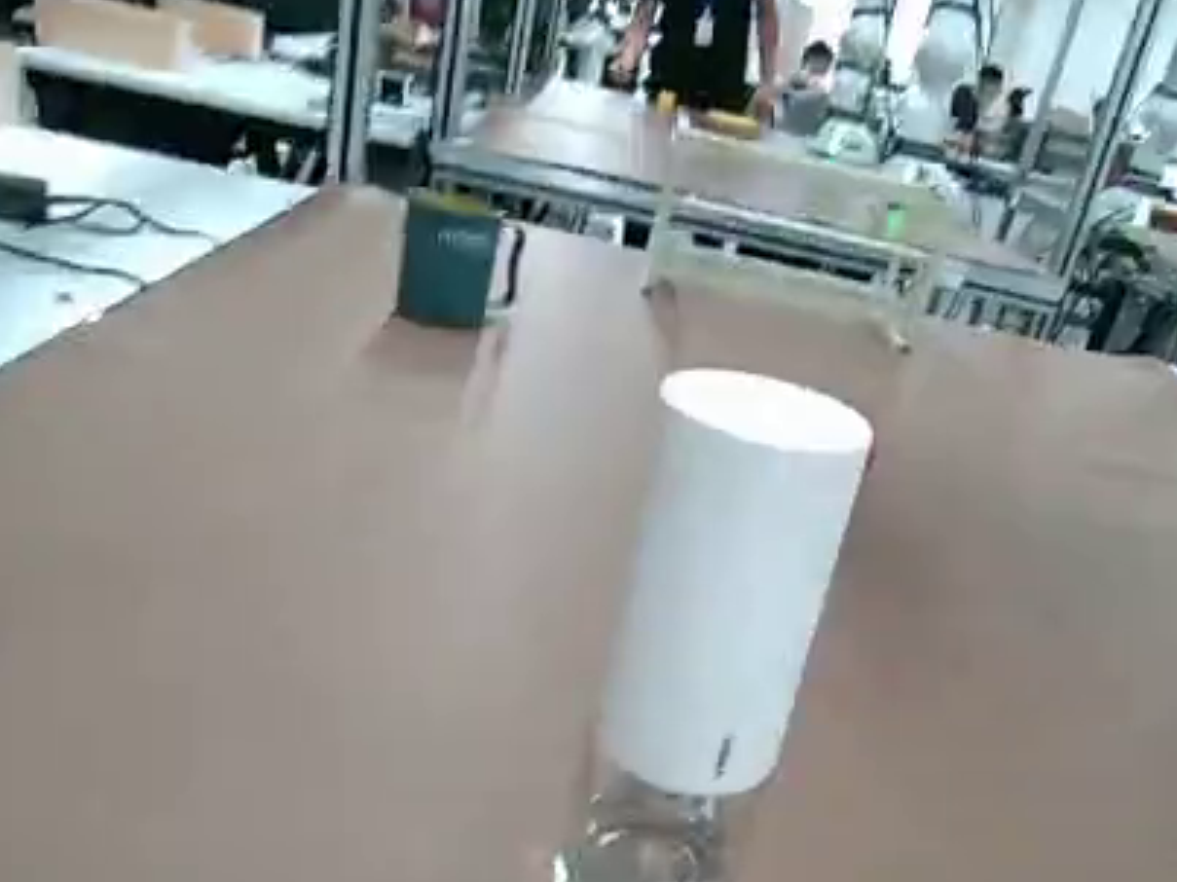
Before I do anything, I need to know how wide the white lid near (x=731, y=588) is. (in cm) About 5.5 centimeters.
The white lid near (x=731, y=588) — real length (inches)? About 4.9 inches.
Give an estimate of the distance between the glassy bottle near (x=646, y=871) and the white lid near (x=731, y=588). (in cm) About 10.2 centimeters.
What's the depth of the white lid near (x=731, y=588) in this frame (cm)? About 31.2 centimeters.
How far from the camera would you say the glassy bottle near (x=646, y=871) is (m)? About 0.357 meters.
